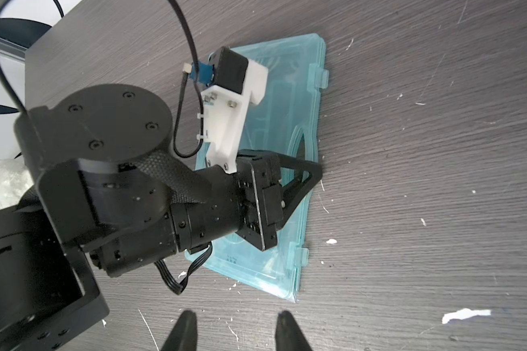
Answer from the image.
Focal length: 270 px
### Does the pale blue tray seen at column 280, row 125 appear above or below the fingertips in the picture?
The pale blue tray seen at column 280, row 125 appears above the fingertips in the picture.

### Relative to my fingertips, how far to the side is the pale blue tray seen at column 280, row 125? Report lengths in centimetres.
That's 4.0 cm to the right.

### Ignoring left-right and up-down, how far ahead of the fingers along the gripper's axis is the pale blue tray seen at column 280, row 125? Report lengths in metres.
Roughly 0.243 m ahead of the tips.

